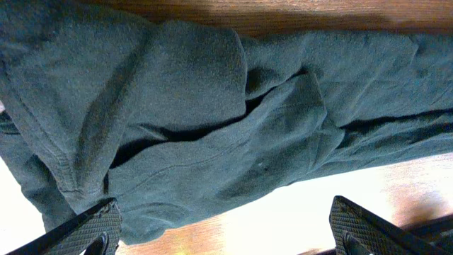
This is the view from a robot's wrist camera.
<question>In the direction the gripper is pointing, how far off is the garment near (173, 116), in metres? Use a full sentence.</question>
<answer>Only counting the approach direction, the garment near (173, 116) is forward of the fingertip plane by 0.068 metres.</answer>
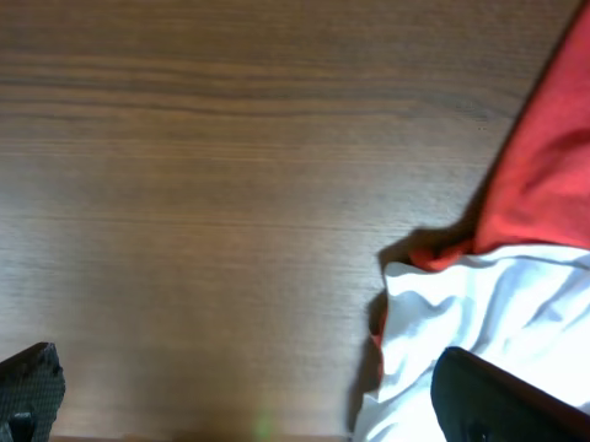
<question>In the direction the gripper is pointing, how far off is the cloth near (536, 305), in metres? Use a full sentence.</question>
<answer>Only counting the approach direction, the cloth near (536, 305) is forward of the fingertip plane by 0.136 metres.</answer>
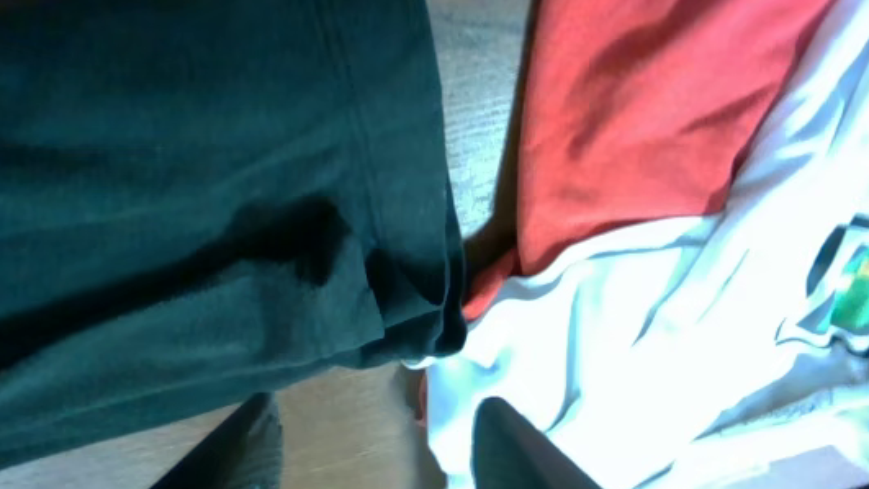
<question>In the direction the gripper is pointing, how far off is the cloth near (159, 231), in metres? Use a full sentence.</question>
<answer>Only counting the approach direction, the cloth near (159, 231) is forward of the fingertip plane by 0.079 metres.</answer>
